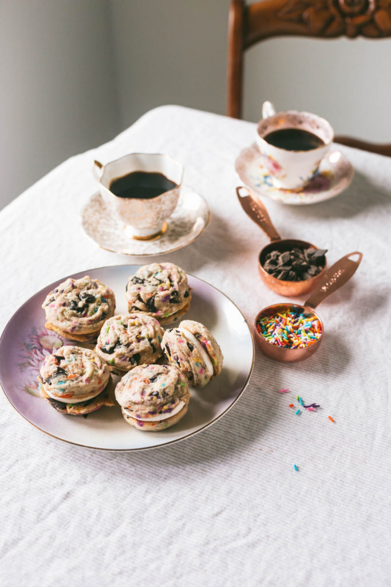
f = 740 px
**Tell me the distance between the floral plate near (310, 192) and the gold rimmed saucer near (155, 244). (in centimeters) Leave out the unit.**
19.9

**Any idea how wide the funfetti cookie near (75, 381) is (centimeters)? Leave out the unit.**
6.7

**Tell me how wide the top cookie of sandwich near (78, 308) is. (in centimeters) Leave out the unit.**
6.6

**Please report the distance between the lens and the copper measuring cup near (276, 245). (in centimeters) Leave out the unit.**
75.8

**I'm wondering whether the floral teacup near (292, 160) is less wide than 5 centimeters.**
no

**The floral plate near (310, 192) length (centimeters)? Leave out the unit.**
13.4

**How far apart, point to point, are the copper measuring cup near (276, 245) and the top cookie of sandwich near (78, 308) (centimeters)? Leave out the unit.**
21.7

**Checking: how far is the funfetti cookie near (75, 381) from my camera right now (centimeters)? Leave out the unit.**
60.7

